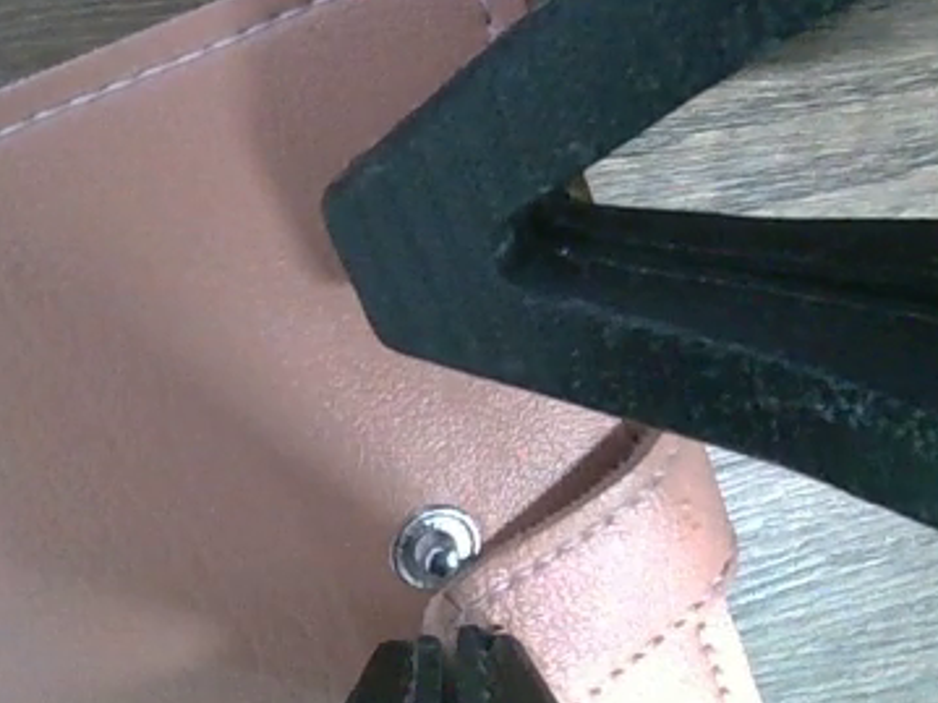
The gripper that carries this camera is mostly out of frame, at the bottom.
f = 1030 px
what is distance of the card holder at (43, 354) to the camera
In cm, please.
8.3 centimetres
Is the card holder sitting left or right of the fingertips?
left
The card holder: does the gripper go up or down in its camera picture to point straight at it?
up
